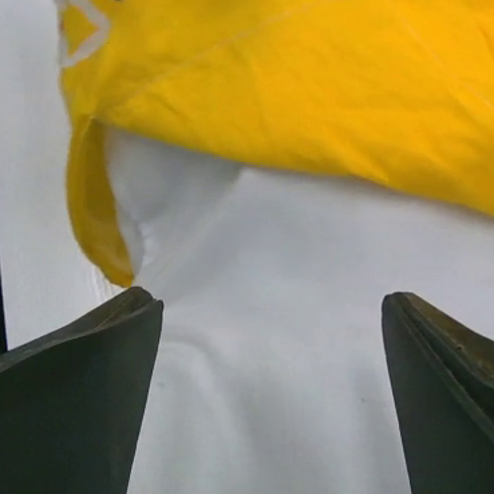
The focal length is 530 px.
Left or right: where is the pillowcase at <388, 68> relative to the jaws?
right

